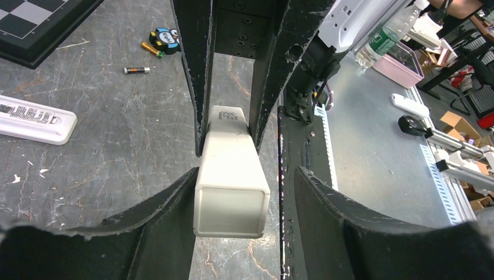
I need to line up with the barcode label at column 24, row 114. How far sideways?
27.4 cm to the left
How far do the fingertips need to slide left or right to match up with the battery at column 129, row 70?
20.2 cm to the left
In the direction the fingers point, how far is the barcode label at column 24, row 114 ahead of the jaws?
14.1 cm
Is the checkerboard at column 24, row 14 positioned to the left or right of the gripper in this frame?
left
